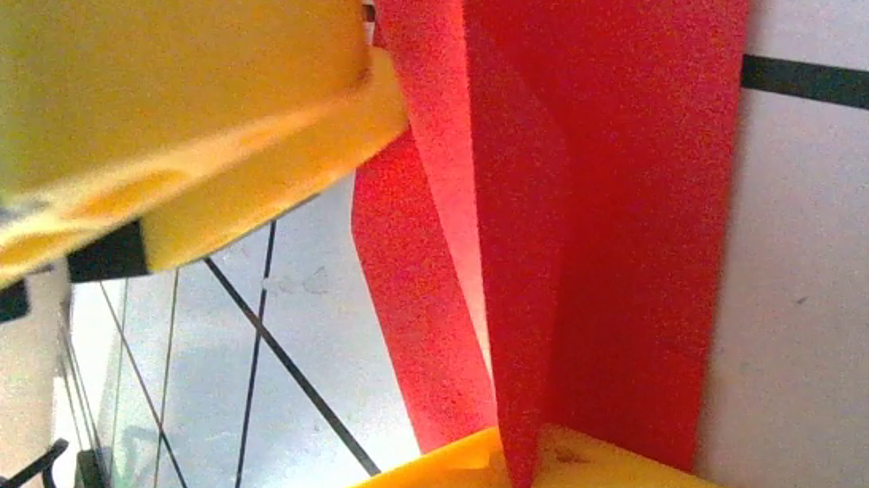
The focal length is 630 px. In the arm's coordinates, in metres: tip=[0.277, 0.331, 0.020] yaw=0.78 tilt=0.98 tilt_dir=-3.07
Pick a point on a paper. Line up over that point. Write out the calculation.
Paper: pixel (636, 77)
Spot straight below the gripper: (566, 446)
Offset right in the picture ≈ 0.020 m
Offset up in the picture ≈ 0.053 m
Picture right, in the arm's axes = (cos(yaw), sin(yaw)) = (cos(0.78), sin(0.78)) = (0.711, 0.703)
Picture up, in the arm's axes = (-sin(yaw), cos(yaw)) = (-0.703, 0.711)
Move = offset right × picture right + offset up × picture up = 0.020 × (0.711, 0.703) + 0.053 × (-0.703, 0.711) = (-0.023, 0.052) m
New position = tip + move = (0.277, 0.331) + (-0.023, 0.052) = (0.254, 0.383) m
Length of the move = √((-0.023)² + 0.052²) = 0.057 m
Lined up before moving (within 0.02 m)? 0.057 ≥ 0.02, so no
